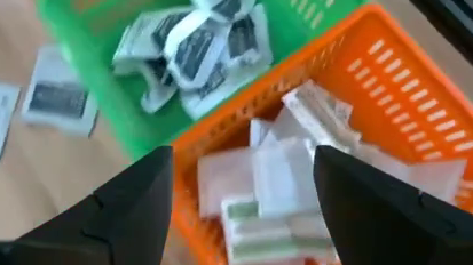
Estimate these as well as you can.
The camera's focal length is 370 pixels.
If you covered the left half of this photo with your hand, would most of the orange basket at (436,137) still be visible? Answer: Yes.
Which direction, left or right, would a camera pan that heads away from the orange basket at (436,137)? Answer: Left.
